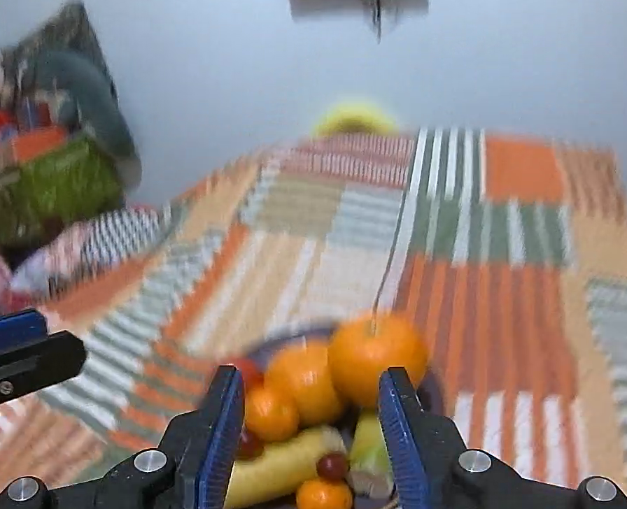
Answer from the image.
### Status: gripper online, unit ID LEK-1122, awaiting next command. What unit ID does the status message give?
The unit ID is LEK-1122.

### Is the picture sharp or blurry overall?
The picture is rather blurry, especially in the background.

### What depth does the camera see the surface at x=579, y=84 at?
1049 mm

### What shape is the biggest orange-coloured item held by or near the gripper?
It is round.

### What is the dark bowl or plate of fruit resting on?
A patchwork-patterned cloth

